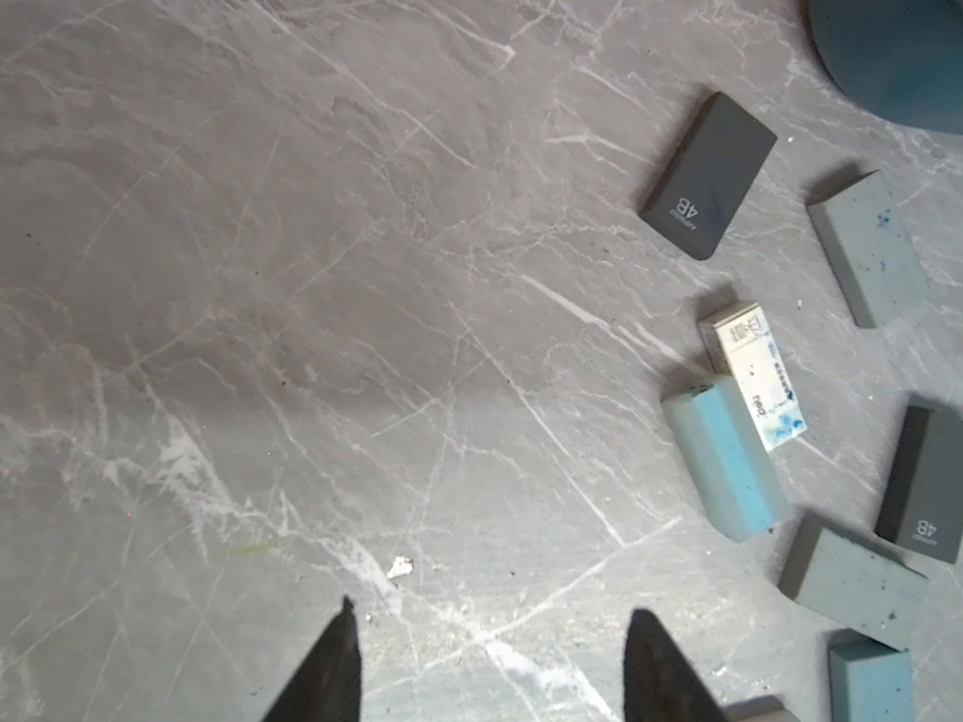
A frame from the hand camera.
Prompt: Once the picture is rotated 180 degrees, which would have the larger top-origin y pixel value, the dark eraser at (714, 167) or the white eraser at (738, 329)?
Response: the dark eraser

Prompt: Starting a slow downward pan at the top of the picture, which would a viewer see before the other: the white eraser at (738, 329) or the dark eraser at (714, 167)?
Response: the dark eraser

